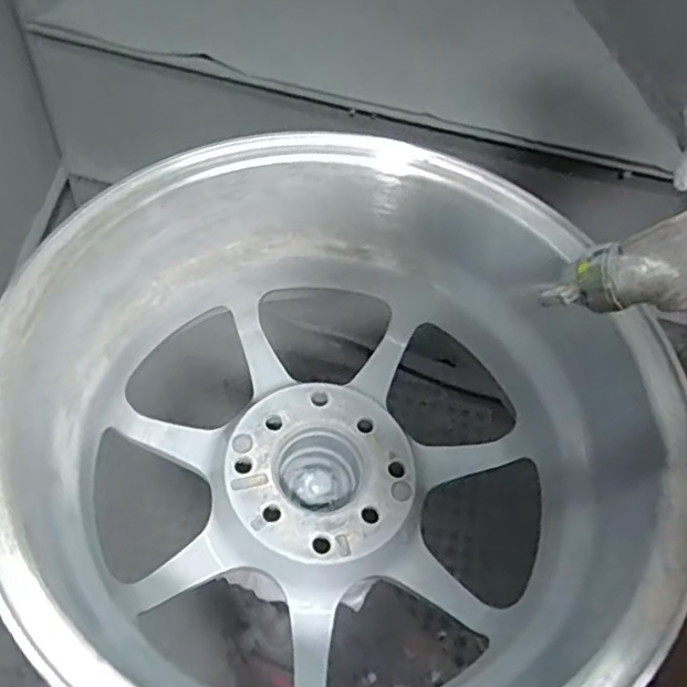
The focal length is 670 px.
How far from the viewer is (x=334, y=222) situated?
21.11 inches

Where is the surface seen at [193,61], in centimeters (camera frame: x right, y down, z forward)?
(-24.3, -44.6, 105.6)

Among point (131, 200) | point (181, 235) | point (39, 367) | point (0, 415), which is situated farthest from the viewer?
point (181, 235)

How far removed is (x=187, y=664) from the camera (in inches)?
48.95

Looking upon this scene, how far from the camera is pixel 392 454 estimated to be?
0.508 metres

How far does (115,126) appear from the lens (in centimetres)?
115.3

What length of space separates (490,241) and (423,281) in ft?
0.237

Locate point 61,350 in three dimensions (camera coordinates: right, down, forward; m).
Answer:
(-0.183, 0.005, 0.420)

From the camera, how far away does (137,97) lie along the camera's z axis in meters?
1.103

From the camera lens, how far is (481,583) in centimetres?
144.8

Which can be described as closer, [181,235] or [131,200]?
[131,200]

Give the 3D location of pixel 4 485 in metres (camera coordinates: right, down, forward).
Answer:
(-0.176, 0.073, 0.333)

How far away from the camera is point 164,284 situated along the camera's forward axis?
1.657 ft

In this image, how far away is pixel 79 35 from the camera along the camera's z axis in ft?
3.403

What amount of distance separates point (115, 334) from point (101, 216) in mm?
92

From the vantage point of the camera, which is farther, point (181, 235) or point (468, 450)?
point (468, 450)

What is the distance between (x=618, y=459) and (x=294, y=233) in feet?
0.954

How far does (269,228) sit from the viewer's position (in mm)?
532

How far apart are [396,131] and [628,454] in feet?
2.343

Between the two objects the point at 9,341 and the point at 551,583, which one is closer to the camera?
the point at 9,341

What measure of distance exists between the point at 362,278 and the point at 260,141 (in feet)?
0.488

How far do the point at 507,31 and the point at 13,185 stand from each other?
3.047ft

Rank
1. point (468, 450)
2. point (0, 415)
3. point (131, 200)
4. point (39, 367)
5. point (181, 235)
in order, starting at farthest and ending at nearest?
point (468, 450)
point (181, 235)
point (131, 200)
point (39, 367)
point (0, 415)
